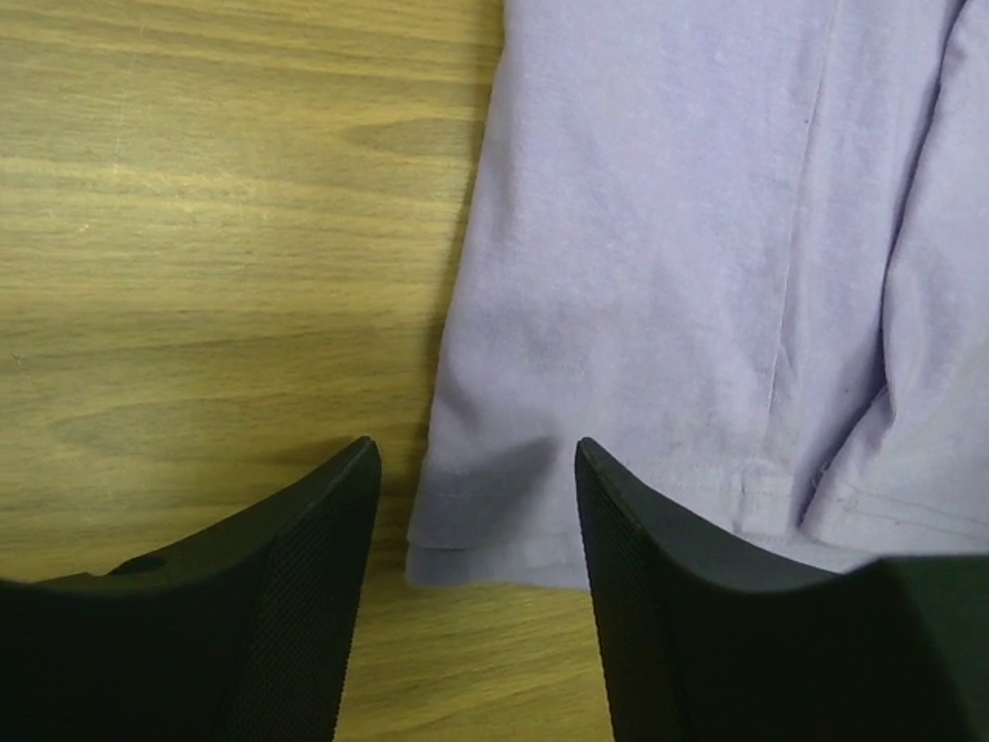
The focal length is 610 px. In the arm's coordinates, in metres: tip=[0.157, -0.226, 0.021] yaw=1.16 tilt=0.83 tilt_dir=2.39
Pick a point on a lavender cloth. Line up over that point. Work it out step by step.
Lavender cloth: at (722, 279)
Where the gripper would land: (467, 451)
Error right in the image ≈ 0.078 m
Error up in the image ≈ 0.045 m
Image right, in the arm's axes = (cos(yaw), sin(yaw)) = (cos(1.16), sin(1.16)) = (0.399, 0.917)
Image up, in the arm's axes = (-sin(yaw), cos(yaw)) = (-0.917, 0.399)
Move = error right × image right + error up × image up = 0.078 × (0.399, 0.917) + 0.045 × (-0.917, 0.399) = (-0.010, 0.089) m
Goal = tip + move = (0.157, -0.226) + (-0.010, 0.089) = (0.147, -0.137) m
Distance to move = √((-0.010)² + 0.089²) = 0.090 m
Lined up before the move (within 0.02 m)? 0.090 ≥ 0.02, so no
